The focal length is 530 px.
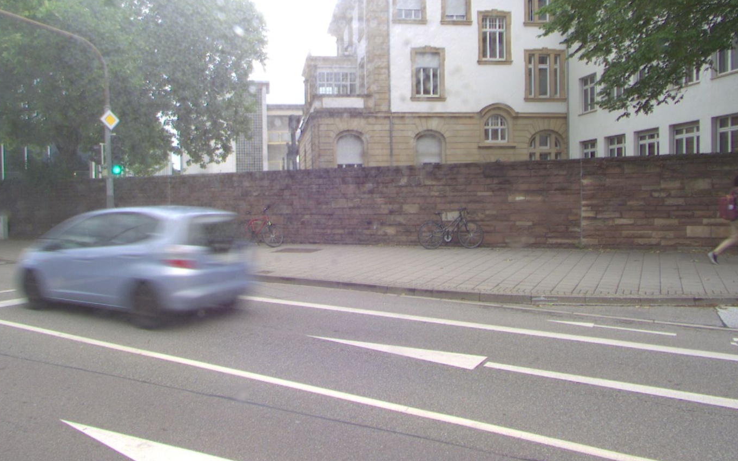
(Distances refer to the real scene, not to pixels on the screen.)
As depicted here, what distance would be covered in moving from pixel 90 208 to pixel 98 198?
0.50m

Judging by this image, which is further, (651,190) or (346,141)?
(346,141)

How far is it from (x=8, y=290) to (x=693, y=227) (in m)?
14.9

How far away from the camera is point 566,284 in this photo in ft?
31.5

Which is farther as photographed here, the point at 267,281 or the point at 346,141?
the point at 346,141

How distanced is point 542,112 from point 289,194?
2112cm

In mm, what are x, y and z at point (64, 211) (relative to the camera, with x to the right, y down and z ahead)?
(-12037, -706, 20000)

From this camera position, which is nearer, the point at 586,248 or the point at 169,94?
the point at 586,248

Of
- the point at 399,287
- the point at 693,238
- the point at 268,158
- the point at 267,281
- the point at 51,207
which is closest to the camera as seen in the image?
the point at 267,281

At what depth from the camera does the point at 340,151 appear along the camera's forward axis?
30640 mm

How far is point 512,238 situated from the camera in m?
14.6

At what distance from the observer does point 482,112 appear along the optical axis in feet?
103

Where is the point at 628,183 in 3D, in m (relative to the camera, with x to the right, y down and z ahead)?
(6.38, -1.15, 13.74)

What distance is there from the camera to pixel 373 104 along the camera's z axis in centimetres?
3053

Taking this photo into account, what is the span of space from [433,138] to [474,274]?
22.0 metres

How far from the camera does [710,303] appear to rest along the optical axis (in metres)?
8.47

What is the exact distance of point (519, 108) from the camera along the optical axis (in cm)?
3215

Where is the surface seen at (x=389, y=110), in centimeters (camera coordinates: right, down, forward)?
(117, -671, 3070)

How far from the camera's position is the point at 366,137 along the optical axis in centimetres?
3049

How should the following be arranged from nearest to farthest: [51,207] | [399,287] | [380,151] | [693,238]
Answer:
[399,287], [693,238], [51,207], [380,151]

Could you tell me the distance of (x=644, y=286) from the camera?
9.47 meters

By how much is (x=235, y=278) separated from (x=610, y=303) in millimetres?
5690

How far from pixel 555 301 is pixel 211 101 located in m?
22.5
